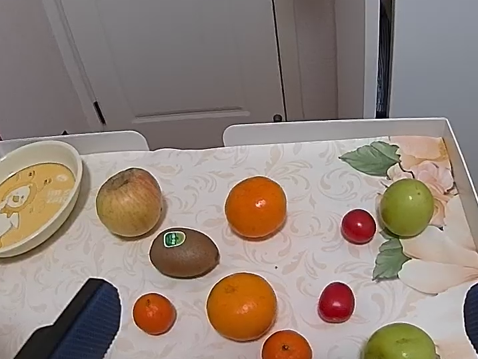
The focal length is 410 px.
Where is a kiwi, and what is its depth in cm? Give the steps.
Pixel: (182, 253)
Edge pixels: (149, 253), (219, 253)
Apparent span = 219 - 149 = 70 px
Real span: about 6.5 cm
Distance from the camera = focal length * real span / apparent span = 410 * 6.5 / 70 = 38.1 cm
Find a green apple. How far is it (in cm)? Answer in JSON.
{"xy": [401, 353], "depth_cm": 25.3}
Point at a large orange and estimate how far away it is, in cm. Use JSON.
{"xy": [241, 304], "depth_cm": 30.0}
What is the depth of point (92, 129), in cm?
155.5
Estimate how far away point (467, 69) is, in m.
0.495
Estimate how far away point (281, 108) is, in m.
1.500
